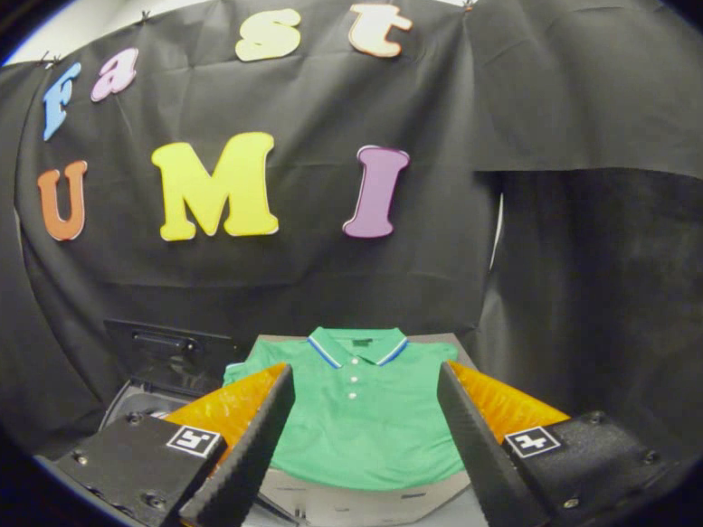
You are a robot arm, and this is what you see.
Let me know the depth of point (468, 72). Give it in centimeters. 59.4 centimeters
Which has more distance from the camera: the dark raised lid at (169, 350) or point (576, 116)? The dark raised lid at (169, 350)
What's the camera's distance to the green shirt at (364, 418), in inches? 11.5 inches
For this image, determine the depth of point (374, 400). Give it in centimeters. 32.7 centimeters
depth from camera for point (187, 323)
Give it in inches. 32.9 inches
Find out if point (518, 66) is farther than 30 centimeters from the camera Yes
